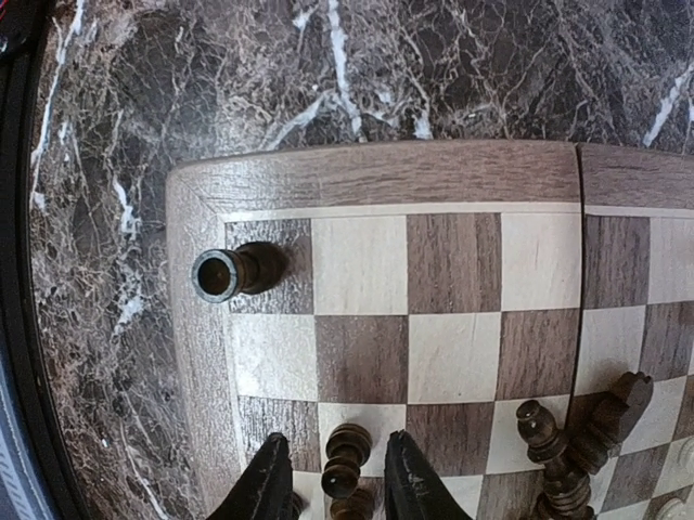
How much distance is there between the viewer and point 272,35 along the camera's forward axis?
13.9 cm

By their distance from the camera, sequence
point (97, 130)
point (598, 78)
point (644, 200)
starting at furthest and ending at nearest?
point (97, 130) > point (598, 78) > point (644, 200)

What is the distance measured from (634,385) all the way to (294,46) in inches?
7.12

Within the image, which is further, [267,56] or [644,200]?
[267,56]

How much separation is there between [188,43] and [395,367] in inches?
6.51

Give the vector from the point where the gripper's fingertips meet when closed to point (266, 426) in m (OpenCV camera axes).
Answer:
(-0.026, 0.008, 0.030)

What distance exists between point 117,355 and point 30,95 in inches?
6.84

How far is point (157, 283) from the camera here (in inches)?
6.07

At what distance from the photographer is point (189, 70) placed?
5.73 inches

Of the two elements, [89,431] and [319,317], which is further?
[89,431]

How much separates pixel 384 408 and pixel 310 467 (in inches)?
1.47

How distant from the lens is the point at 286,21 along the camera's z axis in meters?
0.137

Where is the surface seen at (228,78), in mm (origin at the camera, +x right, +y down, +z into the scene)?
(-47, -79, 143)

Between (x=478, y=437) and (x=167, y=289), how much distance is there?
13.9 cm

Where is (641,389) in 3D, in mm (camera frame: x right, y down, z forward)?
(101, 43, 90)

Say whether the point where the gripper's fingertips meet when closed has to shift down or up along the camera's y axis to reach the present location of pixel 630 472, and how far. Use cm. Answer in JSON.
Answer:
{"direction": "down", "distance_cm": 3.5}

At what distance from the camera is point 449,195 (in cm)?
10.8

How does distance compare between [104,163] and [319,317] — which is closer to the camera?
[319,317]

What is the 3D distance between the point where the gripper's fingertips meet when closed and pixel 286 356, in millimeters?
37

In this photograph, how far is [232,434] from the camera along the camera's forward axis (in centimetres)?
12.6

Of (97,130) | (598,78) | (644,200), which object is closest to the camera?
(644,200)

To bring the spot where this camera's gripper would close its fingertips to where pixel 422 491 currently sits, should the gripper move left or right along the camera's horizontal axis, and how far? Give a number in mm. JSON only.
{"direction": "right", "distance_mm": 17}

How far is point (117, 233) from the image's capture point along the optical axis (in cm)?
15.6

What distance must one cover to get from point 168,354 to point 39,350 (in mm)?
107

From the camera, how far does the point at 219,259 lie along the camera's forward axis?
8.9 cm

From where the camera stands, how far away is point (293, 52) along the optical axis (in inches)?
5.43

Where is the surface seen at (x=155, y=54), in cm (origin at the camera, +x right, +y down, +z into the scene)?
(-8.9, -10.1, 14.8)
